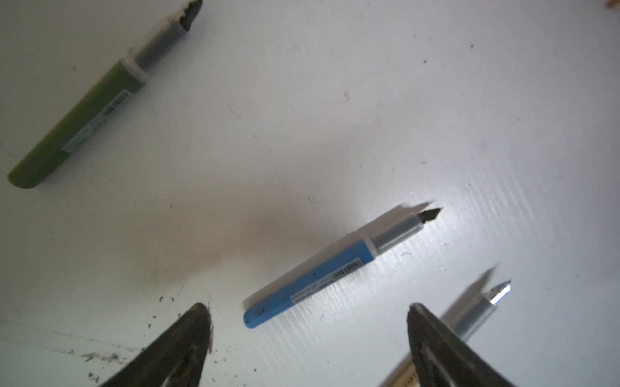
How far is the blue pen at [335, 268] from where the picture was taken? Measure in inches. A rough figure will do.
5
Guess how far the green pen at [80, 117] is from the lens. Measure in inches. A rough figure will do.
4
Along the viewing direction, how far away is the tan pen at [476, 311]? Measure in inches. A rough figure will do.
5
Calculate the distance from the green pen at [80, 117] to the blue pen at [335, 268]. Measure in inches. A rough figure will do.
6
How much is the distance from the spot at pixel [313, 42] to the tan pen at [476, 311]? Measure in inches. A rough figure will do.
6
